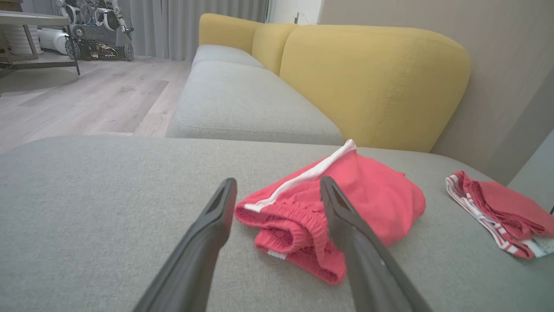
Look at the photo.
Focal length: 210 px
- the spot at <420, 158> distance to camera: 54.5 cm
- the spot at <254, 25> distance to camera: 241.5 cm
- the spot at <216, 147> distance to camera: 40.6 cm
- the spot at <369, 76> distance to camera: 66.6 cm
